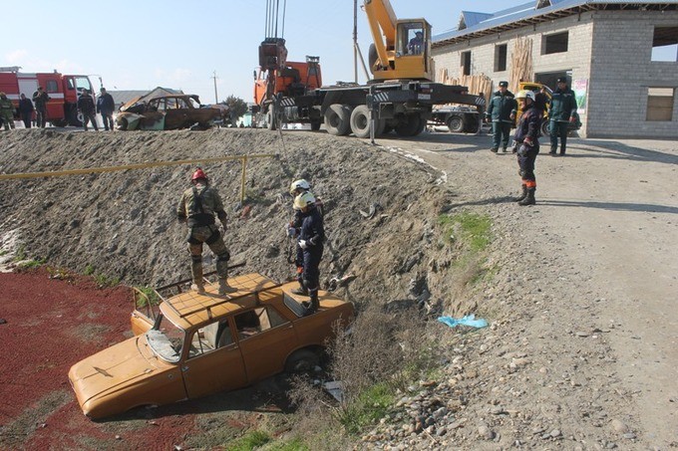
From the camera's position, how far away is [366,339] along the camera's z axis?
19.6ft

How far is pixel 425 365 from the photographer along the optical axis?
5312 mm

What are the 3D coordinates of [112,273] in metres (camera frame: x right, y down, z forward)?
(-5.32, 1.12, 12.37)

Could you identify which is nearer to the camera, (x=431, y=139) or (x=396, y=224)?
(x=396, y=224)

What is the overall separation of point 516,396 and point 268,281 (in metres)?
4.31

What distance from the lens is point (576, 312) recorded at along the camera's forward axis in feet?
18.2

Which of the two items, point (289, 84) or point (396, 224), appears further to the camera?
point (289, 84)

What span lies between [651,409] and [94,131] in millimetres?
20262

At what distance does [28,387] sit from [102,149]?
11.8m

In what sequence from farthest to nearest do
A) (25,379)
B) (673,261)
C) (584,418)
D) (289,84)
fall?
(289,84) → (25,379) → (673,261) → (584,418)

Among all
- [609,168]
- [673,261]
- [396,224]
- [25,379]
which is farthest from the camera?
[609,168]

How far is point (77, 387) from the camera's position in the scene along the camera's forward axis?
255 inches

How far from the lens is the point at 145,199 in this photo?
14102 mm

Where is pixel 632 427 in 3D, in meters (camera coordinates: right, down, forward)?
(2.14, 1.47, 3.83)

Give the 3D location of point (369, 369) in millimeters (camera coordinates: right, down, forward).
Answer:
(321, 1524, 5555)

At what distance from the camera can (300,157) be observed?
13.0m

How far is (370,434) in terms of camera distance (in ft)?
14.7

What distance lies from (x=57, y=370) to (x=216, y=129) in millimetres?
10697

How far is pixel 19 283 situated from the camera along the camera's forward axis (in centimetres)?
1238

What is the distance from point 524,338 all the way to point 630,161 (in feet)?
31.4

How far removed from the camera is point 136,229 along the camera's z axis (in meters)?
13.3

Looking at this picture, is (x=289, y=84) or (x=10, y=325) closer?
(x=10, y=325)

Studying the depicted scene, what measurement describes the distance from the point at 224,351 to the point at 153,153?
11.5m
